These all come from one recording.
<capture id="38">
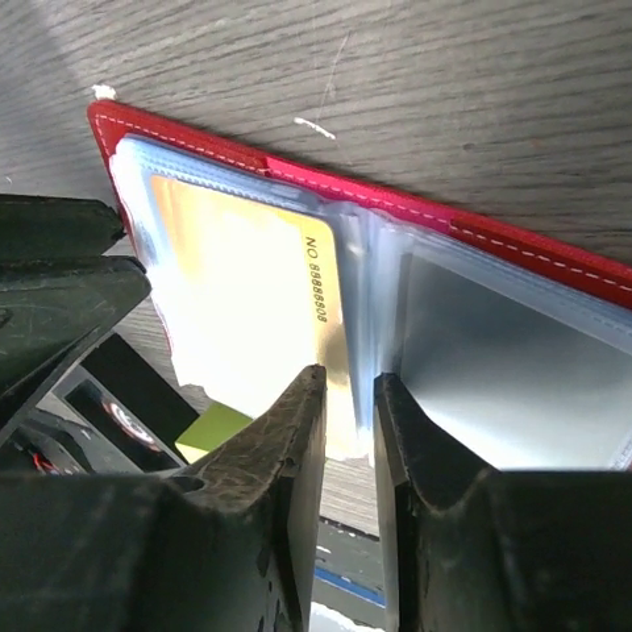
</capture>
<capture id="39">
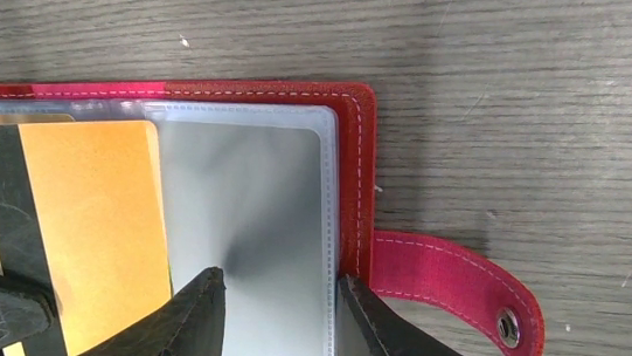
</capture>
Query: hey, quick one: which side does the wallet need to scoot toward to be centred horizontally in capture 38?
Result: Left
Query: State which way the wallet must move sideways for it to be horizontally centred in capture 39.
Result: Left
